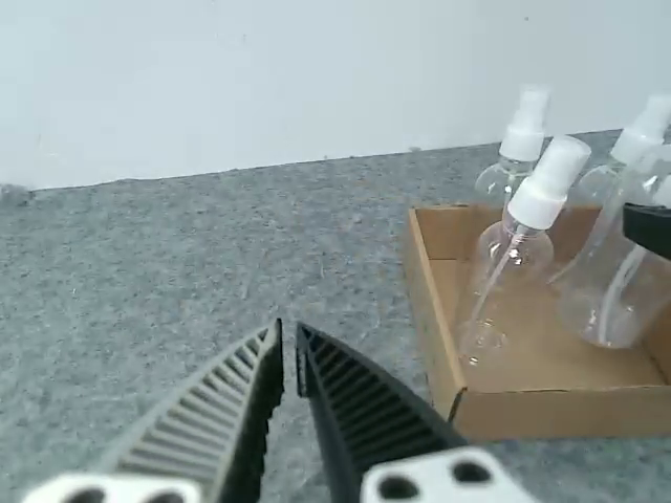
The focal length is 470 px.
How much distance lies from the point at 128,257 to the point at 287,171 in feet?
0.609

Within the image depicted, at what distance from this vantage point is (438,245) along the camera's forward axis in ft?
1.225

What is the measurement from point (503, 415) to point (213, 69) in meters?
0.376

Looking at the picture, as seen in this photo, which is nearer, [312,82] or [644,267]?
[644,267]

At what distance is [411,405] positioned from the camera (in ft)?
0.306

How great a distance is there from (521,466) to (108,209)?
15.68 inches

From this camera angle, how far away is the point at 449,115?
520mm

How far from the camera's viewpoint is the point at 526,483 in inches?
9.83

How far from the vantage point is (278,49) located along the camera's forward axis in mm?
439

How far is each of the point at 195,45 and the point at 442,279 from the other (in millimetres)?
297

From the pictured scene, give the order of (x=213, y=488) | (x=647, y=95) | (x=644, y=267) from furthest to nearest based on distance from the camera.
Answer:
(x=647, y=95) → (x=644, y=267) → (x=213, y=488)

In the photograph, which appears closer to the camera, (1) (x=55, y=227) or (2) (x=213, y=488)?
(2) (x=213, y=488)

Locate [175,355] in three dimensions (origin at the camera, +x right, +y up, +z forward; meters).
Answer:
(-0.105, -0.067, 0.314)

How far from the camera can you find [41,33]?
39.1 centimetres

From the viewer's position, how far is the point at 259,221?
431 mm

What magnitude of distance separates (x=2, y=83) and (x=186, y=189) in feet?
0.573

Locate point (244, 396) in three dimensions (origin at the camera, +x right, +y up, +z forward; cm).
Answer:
(-1.8, -2.9, 9.7)

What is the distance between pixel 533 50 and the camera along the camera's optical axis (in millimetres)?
492

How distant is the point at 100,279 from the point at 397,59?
339mm

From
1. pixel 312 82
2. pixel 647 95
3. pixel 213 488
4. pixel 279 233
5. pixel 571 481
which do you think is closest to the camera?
pixel 213 488

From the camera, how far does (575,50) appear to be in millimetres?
501

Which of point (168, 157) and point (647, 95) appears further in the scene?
point (647, 95)

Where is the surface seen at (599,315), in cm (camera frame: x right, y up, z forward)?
(17.5, -4.0, 31.4)
